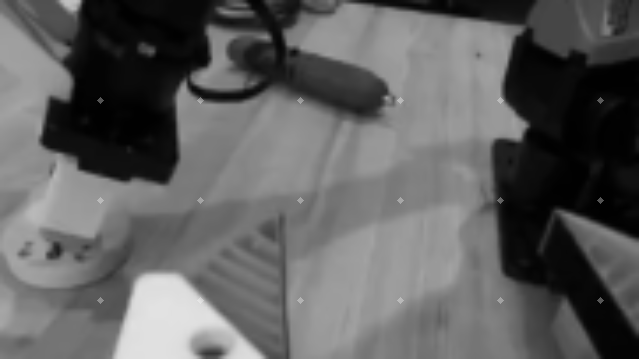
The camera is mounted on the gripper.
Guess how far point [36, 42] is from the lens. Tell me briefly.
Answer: Somewhere near 246 mm.
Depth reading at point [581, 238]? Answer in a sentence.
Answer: That's 149 mm.
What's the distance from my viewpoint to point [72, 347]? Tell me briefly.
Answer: Close to 330 mm.
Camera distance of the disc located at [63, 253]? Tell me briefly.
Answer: Somewhere near 367 mm.
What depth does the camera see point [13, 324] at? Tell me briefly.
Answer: Looks like 339 mm.
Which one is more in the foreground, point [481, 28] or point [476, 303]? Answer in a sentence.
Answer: Point [476, 303] is closest.
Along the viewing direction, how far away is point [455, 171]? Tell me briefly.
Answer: Looks like 541 mm.
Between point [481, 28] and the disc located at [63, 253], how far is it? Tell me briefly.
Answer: Best guess: 715 mm.
